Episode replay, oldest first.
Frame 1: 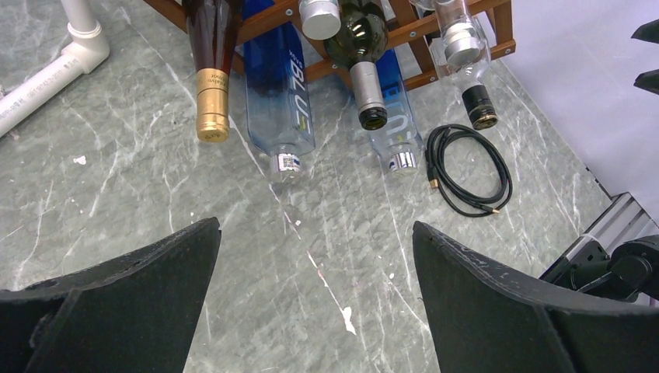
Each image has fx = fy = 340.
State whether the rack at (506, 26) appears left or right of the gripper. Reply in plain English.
The rack at (506, 26) is positioned to the gripper's right.

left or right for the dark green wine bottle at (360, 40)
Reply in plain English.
Horizontally, the dark green wine bottle at (360, 40) is offset from the gripper to the right.

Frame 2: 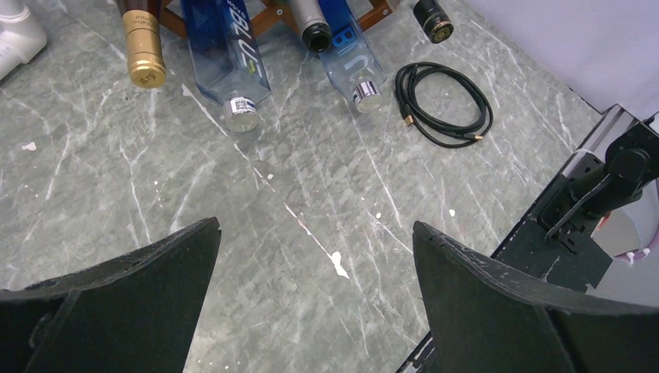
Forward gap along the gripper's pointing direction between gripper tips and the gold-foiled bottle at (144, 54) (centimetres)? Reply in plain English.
The remaining forward travel before the fingers are even with the gold-foiled bottle at (144, 54) is 17.9 centimetres.

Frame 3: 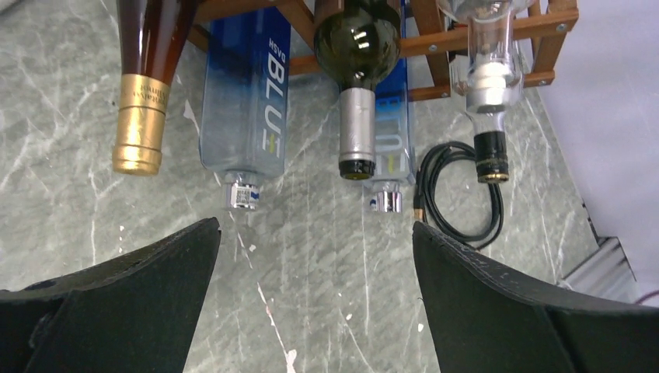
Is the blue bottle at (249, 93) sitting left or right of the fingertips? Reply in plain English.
To bring the tool in line with the blue bottle at (249, 93), nudge it left.

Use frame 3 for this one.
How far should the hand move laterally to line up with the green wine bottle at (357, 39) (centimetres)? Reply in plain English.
Lining my fingers up with the green wine bottle at (357, 39) takes a sideways move of 2.7 centimetres right.

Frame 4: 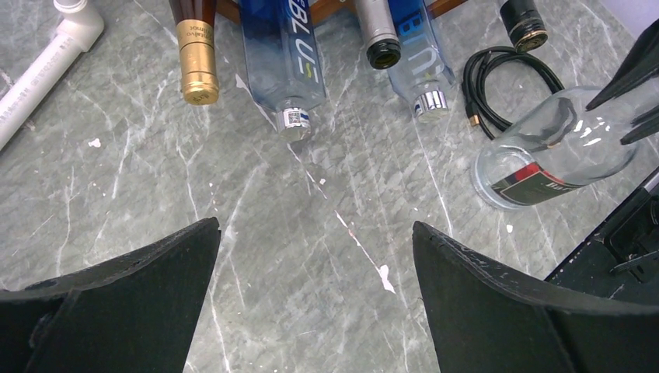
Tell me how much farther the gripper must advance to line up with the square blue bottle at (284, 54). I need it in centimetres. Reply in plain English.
Projected onto the approach axis, the distance from the fingertips to the square blue bottle at (284, 54) comes to 22.5 centimetres.

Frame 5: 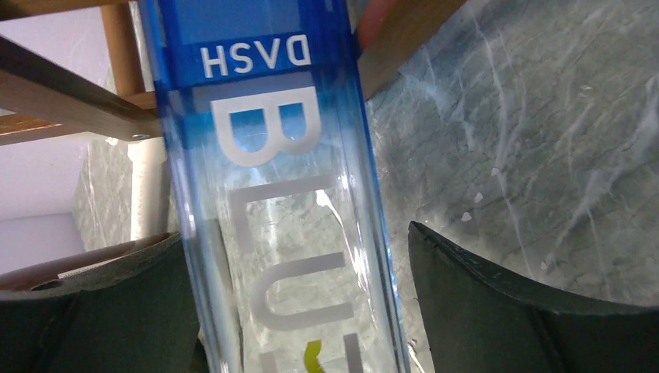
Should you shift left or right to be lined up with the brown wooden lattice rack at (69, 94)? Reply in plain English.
To bring the tool in line with the brown wooden lattice rack at (69, 94), nudge it left.

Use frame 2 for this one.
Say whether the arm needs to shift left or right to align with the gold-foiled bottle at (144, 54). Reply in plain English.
Relative to the gripper, the gold-foiled bottle at (144, 54) is on the left.

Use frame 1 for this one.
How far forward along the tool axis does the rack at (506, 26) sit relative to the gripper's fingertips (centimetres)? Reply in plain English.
Looking down the gripper's axis, the fingertips are behind the rack at (506, 26) by 35.1 centimetres.

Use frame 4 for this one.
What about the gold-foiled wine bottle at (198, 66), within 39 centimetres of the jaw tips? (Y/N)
Y.

